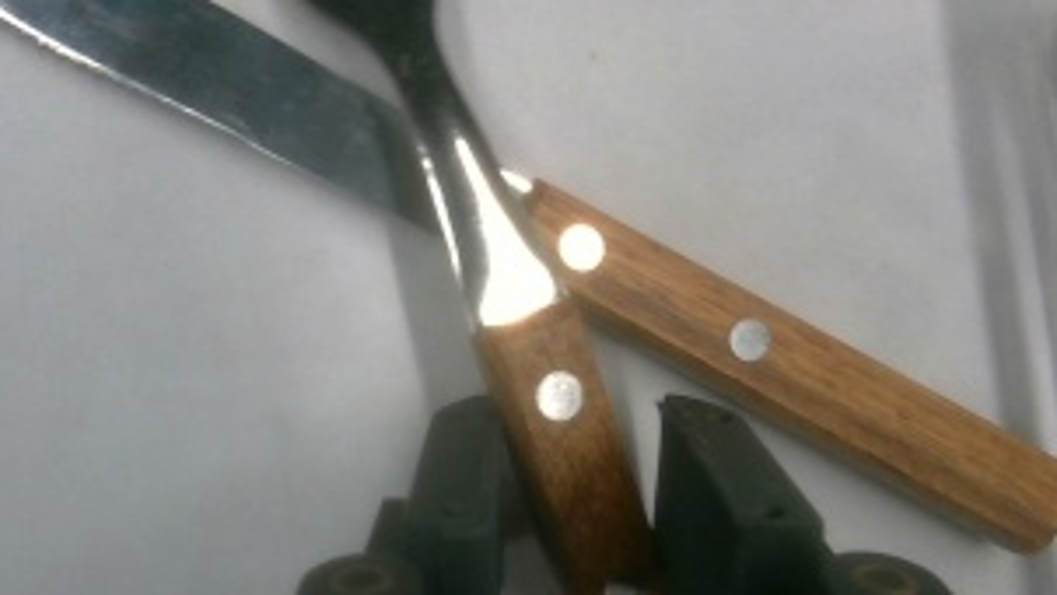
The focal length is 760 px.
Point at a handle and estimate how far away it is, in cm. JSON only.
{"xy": [754, 351], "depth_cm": 10.8}
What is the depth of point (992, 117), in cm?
12.8
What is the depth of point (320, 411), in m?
0.107
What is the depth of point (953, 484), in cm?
11.5
